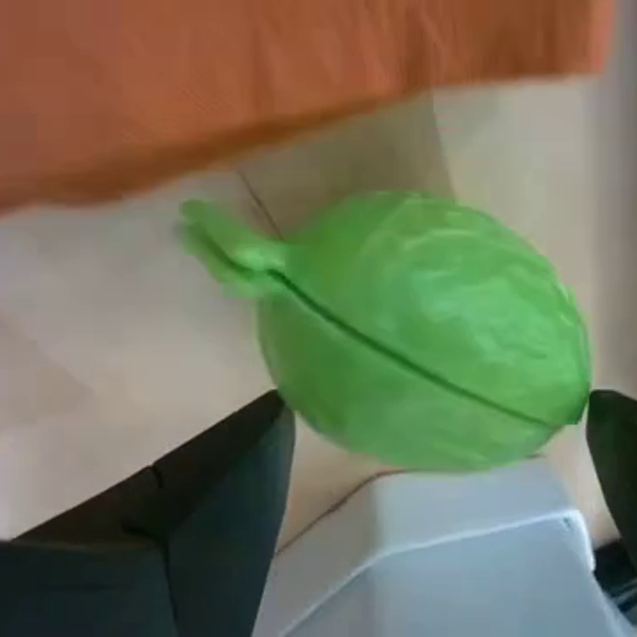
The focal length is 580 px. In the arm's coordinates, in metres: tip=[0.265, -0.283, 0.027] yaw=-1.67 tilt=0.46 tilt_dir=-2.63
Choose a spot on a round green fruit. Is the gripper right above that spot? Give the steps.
Round green fruit: at (423, 337)
Going straight down, the gripper lands at: (461, 416)
Error right in the image ~ -0.009 m
Error up in the image ~ 0.025 m
Image right, in the arm's axes = (cos(yaw), sin(yaw)) = (cos(-1.67), sin(-1.67)) = (-0.099, -0.995)
Image up, in the arm's axes = (-sin(yaw), cos(yaw)) = (0.995, -0.099)
Move = error right * image right + error up * image up = -0.009 * (-0.099, -0.995) + 0.025 * (0.995, -0.099) = (0.026, 0.006) m
Target = tip + move = (0.265, -0.283) + (0.026, 0.006) = (0.291, -0.277) m
Distance to move = sqrt(0.026**2 + 0.006**2) = 0.027 m
Lined up (within 0.02 m)? 0.027 >= 0.02, so no
